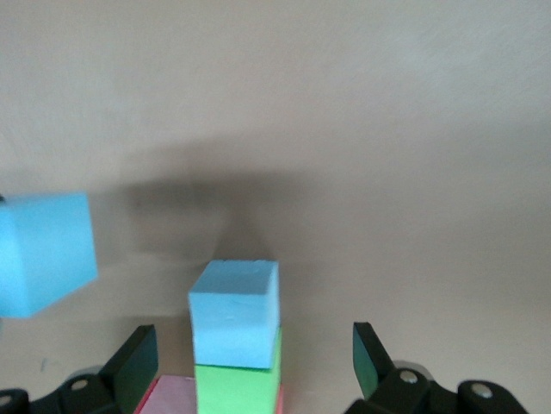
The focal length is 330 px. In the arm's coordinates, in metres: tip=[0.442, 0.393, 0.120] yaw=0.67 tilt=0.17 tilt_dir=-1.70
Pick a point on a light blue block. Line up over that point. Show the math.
Light blue block: pixel (234, 297)
Spot straight below the gripper: (281, 245)
Error right in the picture: about -0.027 m
Error up in the picture: about -0.016 m
Picture right, in the arm's axes = (cos(yaw), sin(yaw)) = (cos(0.67), sin(0.67)) = (0.784, 0.621)
Picture up, in the arm's axes = (-sin(yaw), cos(yaw)) = (-0.621, 0.784)
Move = error right * picture right + error up * picture up = -0.027 * (0.784, 0.621) + (-0.016) * (-0.621, 0.784) = (-0.011, -0.029) m
Goal = tip + move = (0.442, 0.393) + (-0.011, -0.029) = (0.431, 0.364) m
Distance to move = sqrt((-0.011)^2 + (-0.029)^2) = 0.031 m
Lined up before the move (within 0.02 m)? 0.031 >= 0.02, so no
